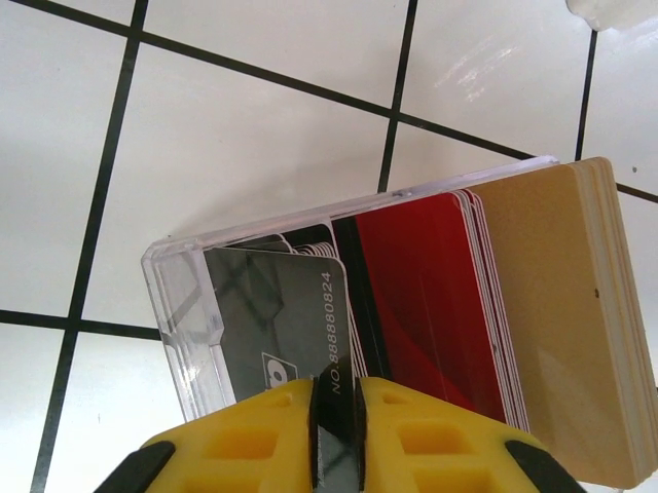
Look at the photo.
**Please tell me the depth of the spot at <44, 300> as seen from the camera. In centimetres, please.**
13 cm

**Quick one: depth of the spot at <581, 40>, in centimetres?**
20 cm

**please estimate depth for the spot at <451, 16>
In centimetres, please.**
18 cm

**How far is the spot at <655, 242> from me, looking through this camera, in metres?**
0.21 m

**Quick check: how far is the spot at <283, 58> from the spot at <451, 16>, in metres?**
0.08 m

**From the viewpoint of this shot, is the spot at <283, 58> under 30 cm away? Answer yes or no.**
yes

